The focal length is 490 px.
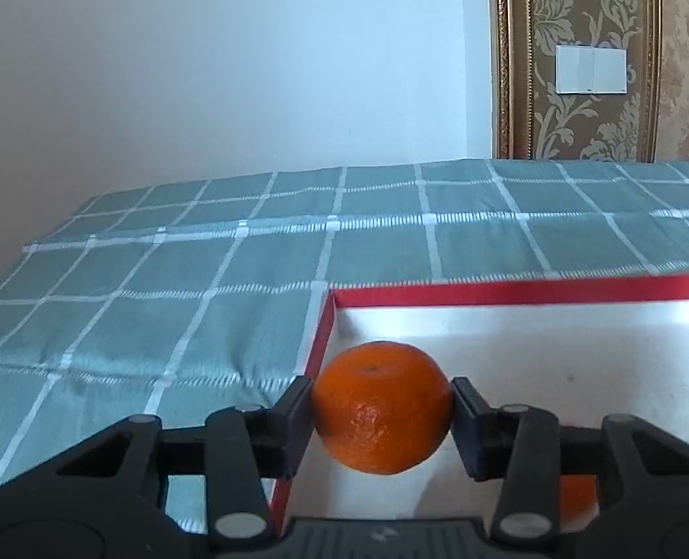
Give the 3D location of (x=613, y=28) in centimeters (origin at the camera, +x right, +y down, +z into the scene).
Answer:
(50.1, -47.6, 72.3)

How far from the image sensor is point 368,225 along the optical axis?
0.458 m

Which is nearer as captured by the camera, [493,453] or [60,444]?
[493,453]

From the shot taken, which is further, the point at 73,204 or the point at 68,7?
the point at 73,204

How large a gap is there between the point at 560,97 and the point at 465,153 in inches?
8.40

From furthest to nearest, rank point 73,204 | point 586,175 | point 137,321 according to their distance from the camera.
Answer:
point 73,204
point 586,175
point 137,321

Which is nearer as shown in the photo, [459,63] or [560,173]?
[560,173]

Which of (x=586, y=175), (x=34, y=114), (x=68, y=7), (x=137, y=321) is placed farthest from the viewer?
(x=34, y=114)

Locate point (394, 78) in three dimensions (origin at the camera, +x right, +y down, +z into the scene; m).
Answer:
(0.083, -0.353, 0.796)

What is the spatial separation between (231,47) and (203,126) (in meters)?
0.144

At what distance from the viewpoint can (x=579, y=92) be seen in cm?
77.3

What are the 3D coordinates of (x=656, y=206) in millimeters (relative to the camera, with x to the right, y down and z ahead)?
(335, -78, 440)

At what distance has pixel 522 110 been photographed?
2.505 feet

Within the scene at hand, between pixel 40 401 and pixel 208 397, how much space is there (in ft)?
0.418

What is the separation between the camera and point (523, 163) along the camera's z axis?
0.566 m

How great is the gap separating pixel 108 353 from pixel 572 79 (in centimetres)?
83.9

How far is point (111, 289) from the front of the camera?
39.8cm

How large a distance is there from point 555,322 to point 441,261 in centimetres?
12.6

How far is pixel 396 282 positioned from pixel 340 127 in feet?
1.739

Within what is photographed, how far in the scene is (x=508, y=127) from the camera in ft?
2.533

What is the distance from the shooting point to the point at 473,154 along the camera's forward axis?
0.860 metres

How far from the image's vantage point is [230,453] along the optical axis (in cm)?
8.4

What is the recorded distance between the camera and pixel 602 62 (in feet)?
2.460
